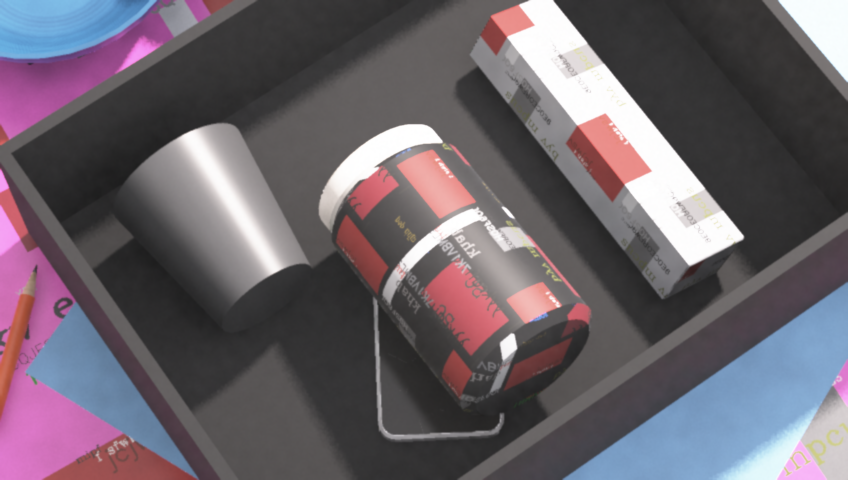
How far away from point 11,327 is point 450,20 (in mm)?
320

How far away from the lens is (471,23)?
1427 millimetres

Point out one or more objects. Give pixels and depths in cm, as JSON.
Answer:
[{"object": "cup", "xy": [215, 226], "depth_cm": 129.6}, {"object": "box", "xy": [605, 146], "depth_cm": 134.4}]

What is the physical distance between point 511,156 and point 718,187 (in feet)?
0.402

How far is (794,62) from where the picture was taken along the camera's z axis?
131.2 cm

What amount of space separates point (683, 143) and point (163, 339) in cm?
32.6

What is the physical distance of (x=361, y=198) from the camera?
129.0cm

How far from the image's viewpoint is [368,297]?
4.475 ft

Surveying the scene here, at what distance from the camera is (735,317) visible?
1260mm

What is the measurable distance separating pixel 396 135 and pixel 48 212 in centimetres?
19.5

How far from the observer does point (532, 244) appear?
4.216ft

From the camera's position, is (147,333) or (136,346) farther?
(147,333)

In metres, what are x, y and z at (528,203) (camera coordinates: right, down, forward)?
(0.061, -0.021, 1.385)

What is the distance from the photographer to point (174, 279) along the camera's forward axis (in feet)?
4.490

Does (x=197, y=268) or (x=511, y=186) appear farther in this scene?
(x=511, y=186)

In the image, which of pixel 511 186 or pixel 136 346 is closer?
pixel 136 346

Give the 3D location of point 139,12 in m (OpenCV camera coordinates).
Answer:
(-0.165, -0.132, 1.373)

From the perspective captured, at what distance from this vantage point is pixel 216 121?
140.0 cm
